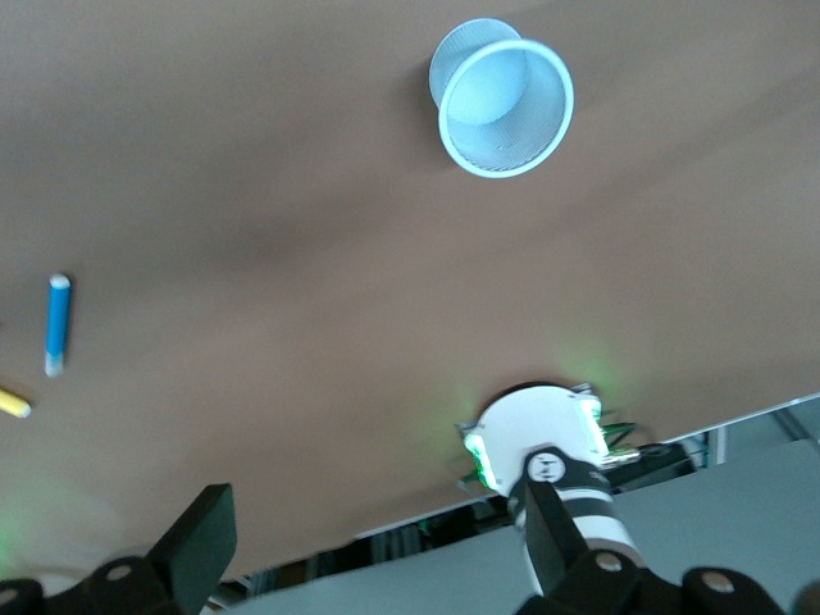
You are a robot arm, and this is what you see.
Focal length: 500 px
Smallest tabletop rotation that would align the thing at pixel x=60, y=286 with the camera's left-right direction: 63 degrees
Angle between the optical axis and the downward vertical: 39 degrees
